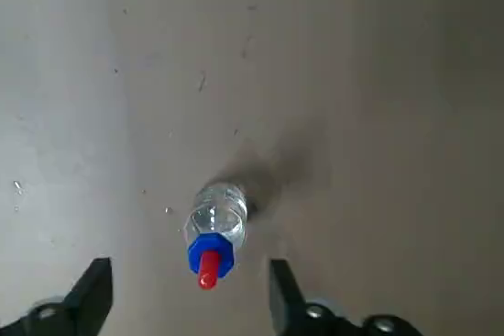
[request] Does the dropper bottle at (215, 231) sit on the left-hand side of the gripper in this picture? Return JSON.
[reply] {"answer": false}
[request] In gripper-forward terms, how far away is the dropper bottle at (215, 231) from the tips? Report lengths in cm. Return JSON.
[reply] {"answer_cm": 12.5}
